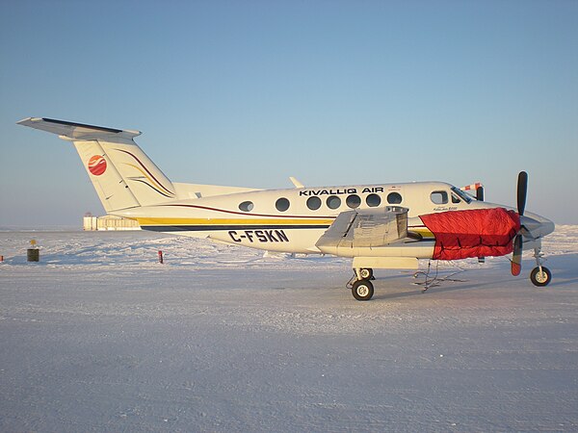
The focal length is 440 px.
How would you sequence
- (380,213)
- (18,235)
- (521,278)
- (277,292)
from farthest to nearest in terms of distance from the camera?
(18,235)
(521,278)
(277,292)
(380,213)

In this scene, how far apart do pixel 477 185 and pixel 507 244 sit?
10.1 ft

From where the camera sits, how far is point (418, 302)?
900 centimetres

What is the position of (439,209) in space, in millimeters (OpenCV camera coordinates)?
(3660, -175, 10758)

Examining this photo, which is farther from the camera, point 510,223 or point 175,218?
point 175,218

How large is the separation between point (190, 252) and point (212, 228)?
44.3ft

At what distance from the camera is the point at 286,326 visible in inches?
272

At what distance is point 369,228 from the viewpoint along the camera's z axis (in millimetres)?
9305

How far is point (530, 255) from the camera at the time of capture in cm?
2105

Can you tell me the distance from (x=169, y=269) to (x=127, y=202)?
4.61 metres

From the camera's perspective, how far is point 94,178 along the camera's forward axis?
11914 mm

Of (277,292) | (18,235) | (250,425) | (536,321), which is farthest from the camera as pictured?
(18,235)

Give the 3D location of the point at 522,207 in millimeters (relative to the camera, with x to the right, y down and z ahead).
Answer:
(5507, -216, 10445)

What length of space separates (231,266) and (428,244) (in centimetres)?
957

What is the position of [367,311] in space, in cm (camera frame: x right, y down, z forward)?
(145, 175, 816)

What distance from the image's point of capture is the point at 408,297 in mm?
9633

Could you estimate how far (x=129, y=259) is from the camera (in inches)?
812

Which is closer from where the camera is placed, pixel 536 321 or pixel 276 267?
pixel 536 321

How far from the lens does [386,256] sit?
9797 mm

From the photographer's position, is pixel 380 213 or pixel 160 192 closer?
pixel 380 213

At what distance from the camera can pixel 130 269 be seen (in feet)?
52.6

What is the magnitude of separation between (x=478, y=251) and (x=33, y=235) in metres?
61.1

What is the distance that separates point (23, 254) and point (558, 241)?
122ft
